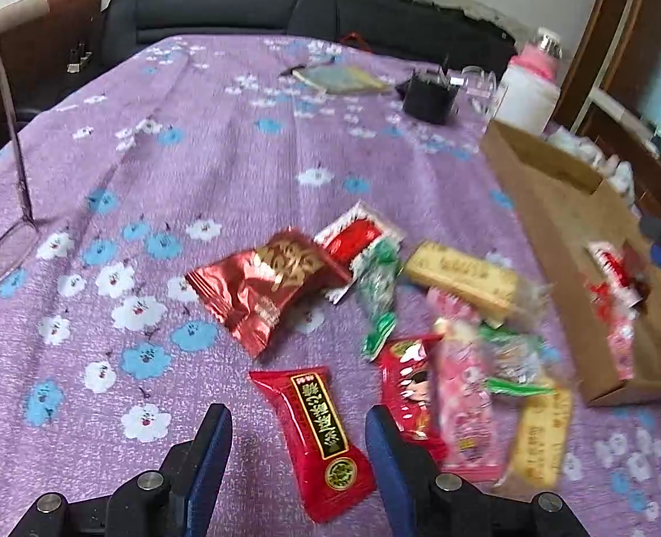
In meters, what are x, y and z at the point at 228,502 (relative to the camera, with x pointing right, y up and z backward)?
(-0.038, -0.089, -0.111)

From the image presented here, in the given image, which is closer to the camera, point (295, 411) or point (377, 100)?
point (295, 411)

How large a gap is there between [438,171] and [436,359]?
20.3 centimetres

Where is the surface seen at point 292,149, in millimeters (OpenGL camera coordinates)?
(-30, 99, -282)

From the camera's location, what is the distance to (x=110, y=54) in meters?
1.081

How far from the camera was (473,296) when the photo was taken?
0.184 metres

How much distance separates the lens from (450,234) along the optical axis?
0.251 m

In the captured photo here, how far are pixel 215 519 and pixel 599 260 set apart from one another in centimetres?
36.3

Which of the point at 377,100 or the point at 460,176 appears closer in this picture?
the point at 460,176

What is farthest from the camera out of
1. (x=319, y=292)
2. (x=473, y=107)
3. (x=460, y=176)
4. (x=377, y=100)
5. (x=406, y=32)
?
(x=406, y=32)

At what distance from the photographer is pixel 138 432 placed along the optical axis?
12.0cm

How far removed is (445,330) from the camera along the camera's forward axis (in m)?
0.168

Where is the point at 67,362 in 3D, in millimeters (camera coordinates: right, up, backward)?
(-124, -40, -130)

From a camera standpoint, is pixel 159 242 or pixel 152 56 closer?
pixel 159 242

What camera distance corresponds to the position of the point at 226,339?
0.160m

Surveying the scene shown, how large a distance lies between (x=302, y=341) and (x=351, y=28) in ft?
4.646

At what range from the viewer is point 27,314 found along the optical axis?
0.139 metres

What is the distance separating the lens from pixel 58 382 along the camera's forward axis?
4.82 inches

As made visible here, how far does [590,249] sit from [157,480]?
1.230 feet

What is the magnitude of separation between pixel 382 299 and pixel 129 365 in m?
0.126

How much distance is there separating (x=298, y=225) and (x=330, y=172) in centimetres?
6.9

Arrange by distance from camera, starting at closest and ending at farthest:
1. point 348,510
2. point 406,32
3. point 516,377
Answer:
1. point 348,510
2. point 516,377
3. point 406,32

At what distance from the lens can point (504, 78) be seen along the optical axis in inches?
15.91
